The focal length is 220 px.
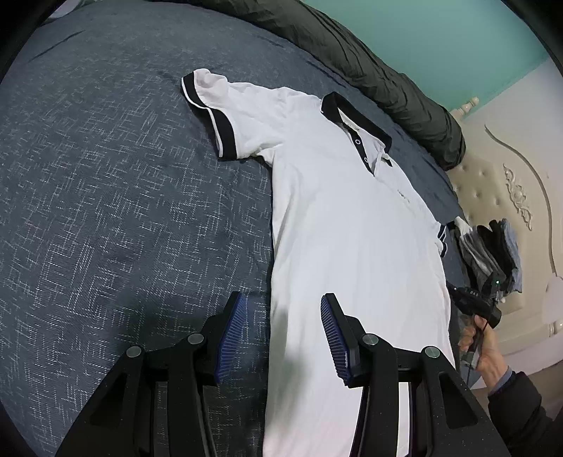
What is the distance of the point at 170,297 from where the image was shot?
0.137 meters

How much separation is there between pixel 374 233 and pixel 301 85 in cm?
37.2

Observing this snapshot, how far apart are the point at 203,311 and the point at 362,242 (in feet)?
0.767

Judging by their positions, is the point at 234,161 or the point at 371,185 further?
the point at 371,185

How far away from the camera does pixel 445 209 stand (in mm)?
752

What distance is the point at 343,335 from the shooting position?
0.089 meters

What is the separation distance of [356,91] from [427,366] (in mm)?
968

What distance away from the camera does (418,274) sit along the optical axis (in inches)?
14.67

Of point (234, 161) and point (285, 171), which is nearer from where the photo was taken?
point (234, 161)

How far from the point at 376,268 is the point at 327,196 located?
0.420 ft

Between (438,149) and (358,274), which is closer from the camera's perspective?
(358,274)

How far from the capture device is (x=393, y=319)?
0.281 m

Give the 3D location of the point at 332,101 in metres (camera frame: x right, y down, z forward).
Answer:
(0.112, -0.305, 0.398)

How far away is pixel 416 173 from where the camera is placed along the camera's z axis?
0.690 meters

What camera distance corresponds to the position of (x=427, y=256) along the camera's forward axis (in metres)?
0.433

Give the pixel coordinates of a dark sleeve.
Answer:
(524, 404)

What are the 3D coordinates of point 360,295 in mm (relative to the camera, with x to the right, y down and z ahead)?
(101, 74, 259)

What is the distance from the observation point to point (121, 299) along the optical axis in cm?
11.3
